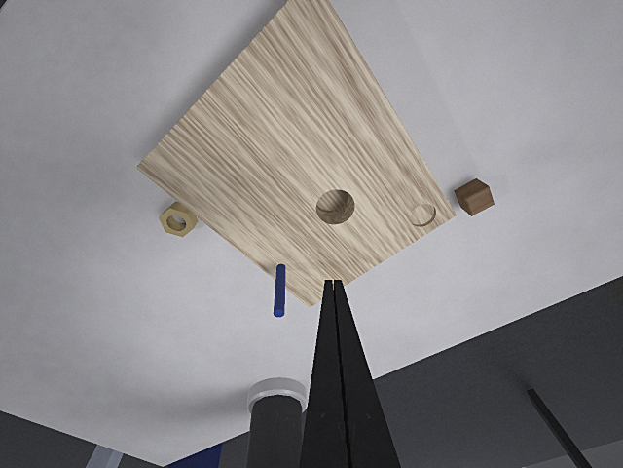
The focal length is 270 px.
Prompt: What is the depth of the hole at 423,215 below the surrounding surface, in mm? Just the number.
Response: 4

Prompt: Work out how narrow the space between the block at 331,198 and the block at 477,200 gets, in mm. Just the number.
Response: 16

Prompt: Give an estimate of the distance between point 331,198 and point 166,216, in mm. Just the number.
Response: 143

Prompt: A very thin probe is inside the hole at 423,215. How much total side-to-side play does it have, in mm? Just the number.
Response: 21

